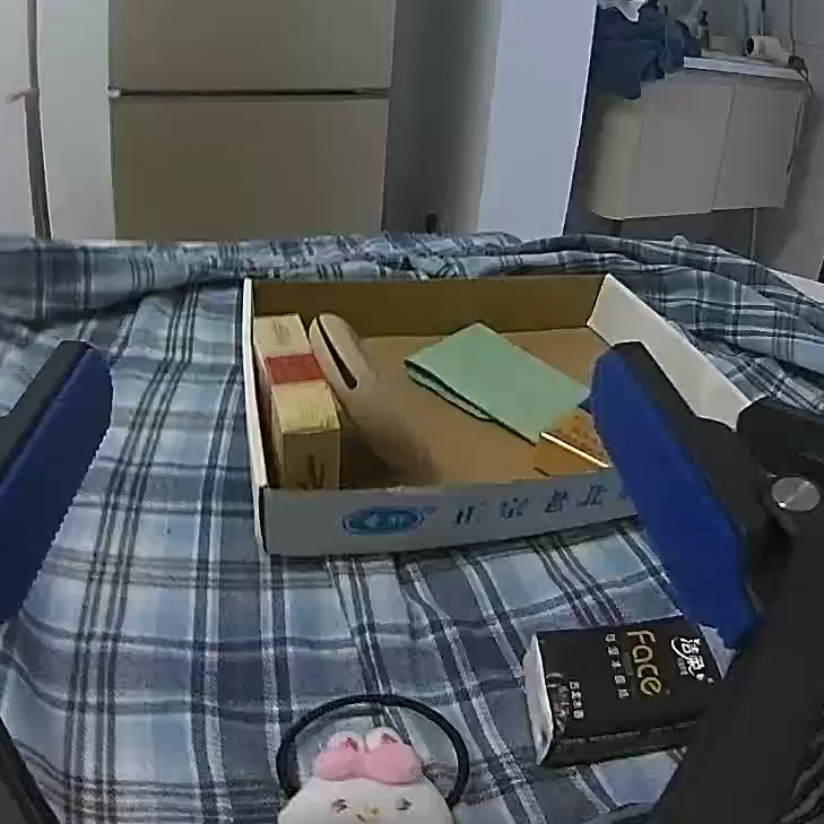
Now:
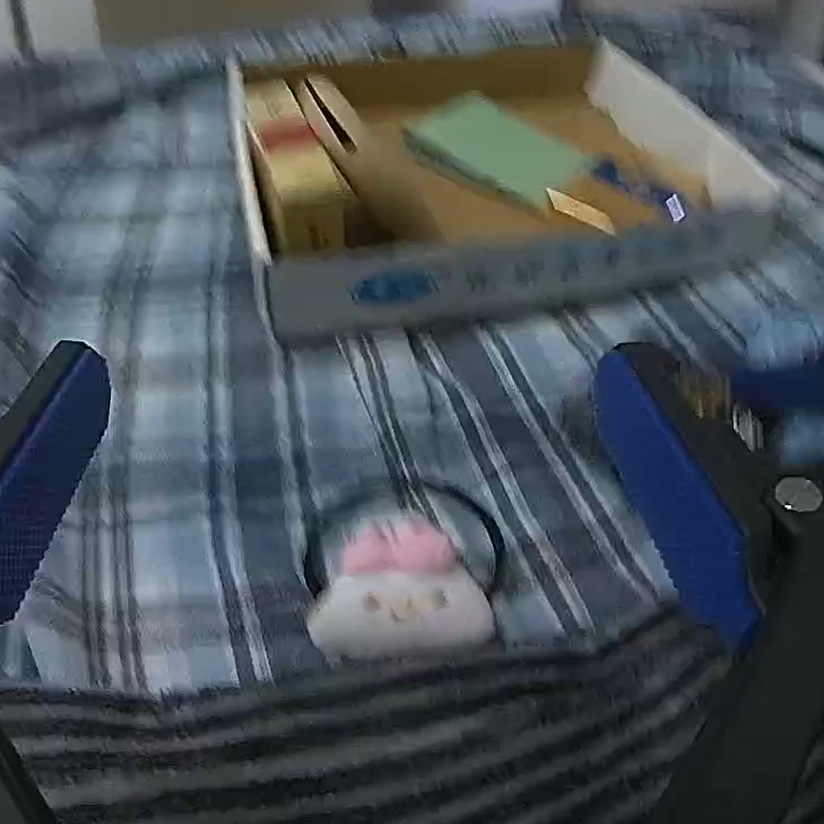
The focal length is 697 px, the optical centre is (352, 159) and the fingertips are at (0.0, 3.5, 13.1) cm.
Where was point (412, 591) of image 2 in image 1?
[378, 796]
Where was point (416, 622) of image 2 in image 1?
[380, 822]
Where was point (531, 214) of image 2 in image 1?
[522, 446]
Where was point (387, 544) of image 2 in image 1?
[357, 752]
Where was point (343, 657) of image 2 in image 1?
out of view
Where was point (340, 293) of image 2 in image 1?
[333, 521]
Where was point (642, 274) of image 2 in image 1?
[623, 510]
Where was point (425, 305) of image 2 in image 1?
[413, 536]
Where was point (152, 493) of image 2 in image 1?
[137, 683]
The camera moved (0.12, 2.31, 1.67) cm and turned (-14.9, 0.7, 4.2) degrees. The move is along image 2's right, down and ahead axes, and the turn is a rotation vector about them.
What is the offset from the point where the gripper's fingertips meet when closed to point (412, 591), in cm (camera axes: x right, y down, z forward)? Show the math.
Same point in image 1: (378, 796)
Lens distortion: too large to triangulate
Estimated depth ≈ 14.9 cm
Right of the camera ≈ 1.5 cm
Down from the camera ≈ 10.8 cm
From the fingertips = (right, down, depth) - fingertips = (1.5, 10.8, 14.9) - (0.0, 3.5, 13.1) = (1.5, 7.3, 1.8) cm
Between the fingers? no
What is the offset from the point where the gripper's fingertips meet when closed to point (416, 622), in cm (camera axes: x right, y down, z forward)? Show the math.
Same point in image 1: (380, 822)
Lens distortion: too large to triangulate
Estimated depth ≈ 14.3 cm
Right of the camera ≈ 1.6 cm
Down from the camera ≈ 11.4 cm
From the fingertips = (right, down, depth) - fingertips = (1.6, 11.4, 14.3) - (0.0, 3.5, 13.1) = (1.6, 7.9, 1.2) cm
Between the fingers? no
